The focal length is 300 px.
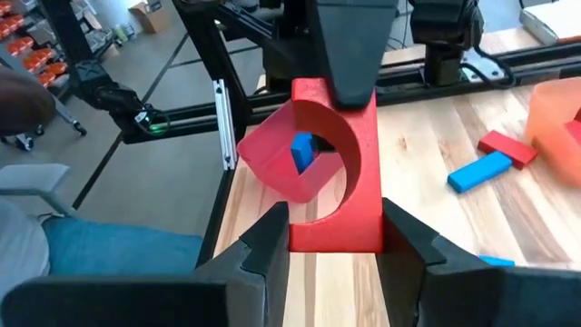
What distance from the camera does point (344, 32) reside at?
0.097 meters

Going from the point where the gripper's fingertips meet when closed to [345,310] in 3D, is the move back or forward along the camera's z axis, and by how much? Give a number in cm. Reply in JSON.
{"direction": "forward", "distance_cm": 20.3}

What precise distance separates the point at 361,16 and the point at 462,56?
45.0cm

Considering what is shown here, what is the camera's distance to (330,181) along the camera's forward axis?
43.4 cm

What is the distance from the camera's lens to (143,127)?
0.598m

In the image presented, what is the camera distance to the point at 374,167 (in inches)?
3.68

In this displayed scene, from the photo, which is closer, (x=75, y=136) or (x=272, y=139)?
(x=272, y=139)

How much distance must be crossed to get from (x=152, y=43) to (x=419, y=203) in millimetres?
3837

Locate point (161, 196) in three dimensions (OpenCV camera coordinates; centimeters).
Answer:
(-77.3, 17.9, 168.7)

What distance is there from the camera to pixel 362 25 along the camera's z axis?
9.8 centimetres

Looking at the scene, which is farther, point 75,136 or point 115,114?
point 75,136

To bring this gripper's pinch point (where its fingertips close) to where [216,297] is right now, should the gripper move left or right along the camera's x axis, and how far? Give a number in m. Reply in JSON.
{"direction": "left", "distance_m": 0.021}

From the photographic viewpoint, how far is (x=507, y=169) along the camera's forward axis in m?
0.375

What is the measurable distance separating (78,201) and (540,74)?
225.8 cm

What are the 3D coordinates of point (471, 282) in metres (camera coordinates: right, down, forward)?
(0.029, 0.020, 0.049)

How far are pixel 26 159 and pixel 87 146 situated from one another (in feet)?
1.873

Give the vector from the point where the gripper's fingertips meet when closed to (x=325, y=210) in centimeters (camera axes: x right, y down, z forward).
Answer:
(3.0, 4.3, 29.3)

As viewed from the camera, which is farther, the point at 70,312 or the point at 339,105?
the point at 339,105

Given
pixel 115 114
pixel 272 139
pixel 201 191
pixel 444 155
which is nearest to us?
pixel 444 155

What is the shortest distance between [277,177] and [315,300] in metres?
0.159

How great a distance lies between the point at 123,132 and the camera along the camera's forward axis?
0.606 m

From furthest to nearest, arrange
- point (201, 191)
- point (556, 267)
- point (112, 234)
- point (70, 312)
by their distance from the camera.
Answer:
point (201, 191) → point (112, 234) → point (556, 267) → point (70, 312)

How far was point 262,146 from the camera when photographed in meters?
0.467

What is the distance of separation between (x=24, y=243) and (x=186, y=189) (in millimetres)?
1053

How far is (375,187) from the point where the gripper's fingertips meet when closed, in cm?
2.5

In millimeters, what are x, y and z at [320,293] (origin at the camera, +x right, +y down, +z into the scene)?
(29, 144, 330)

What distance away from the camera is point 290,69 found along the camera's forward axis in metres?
0.157
